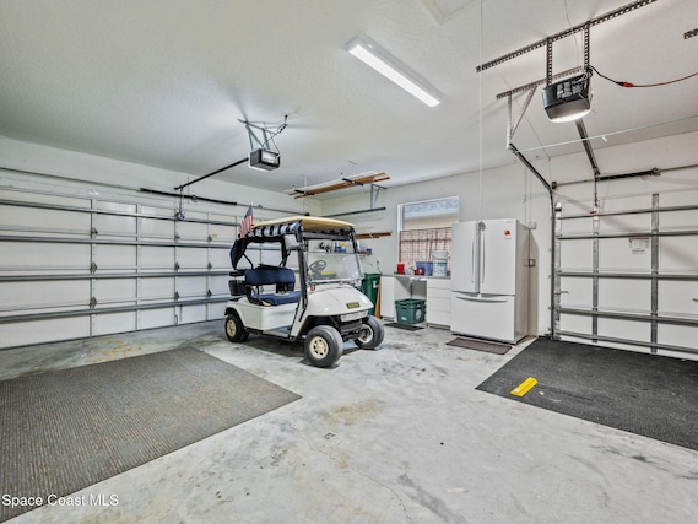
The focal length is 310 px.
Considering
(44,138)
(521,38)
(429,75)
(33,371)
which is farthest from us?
(44,138)

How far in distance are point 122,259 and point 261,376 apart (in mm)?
4146

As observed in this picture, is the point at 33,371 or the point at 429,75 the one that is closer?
the point at 429,75

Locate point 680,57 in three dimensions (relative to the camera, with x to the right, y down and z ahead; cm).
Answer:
(295, -182, 277)

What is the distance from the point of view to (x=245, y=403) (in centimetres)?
289

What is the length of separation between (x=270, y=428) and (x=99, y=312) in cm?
493

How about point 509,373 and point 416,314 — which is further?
point 416,314

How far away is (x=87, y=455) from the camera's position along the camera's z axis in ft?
6.86

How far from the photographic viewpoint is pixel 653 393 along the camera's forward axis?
127 inches

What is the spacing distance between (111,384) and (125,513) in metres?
2.20

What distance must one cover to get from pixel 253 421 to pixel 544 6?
3.87 meters

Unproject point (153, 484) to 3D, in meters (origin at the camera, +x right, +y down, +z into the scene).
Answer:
(-1.18, 1.34, 1.83)

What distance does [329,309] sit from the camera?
3962 mm

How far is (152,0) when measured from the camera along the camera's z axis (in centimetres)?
218

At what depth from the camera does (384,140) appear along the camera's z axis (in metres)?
4.78

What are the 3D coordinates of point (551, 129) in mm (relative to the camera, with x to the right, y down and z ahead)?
(2825, -1851, 4322)

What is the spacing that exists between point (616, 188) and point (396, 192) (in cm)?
414

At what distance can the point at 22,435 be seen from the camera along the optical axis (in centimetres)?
231

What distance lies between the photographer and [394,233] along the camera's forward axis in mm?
7743

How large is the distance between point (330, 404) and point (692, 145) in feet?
19.8

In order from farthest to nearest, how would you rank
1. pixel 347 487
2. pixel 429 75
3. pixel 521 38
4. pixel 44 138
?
1. pixel 44 138
2. pixel 429 75
3. pixel 521 38
4. pixel 347 487

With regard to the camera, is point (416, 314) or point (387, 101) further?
point (416, 314)

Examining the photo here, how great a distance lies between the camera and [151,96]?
11.3ft
